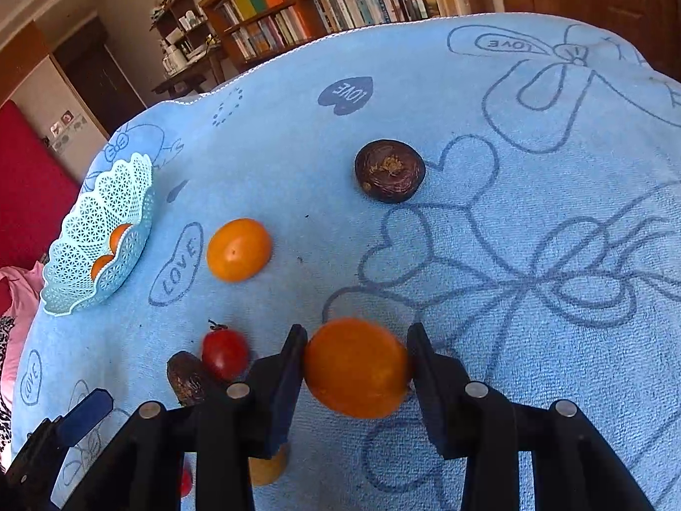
Imagine walking toward the camera from a point far beyond both objects along its line of sight. Which would you reach second, the orange at (355,364) or the dark fruit at (389,171)?
A: the orange B: the dark fruit
Answer: A
Raising the minimum range of a depth filter until one of the orange at (355,364) or the dark fruit at (389,171) is dropped, which goes first?
A: the orange B: the dark fruit
Answer: A
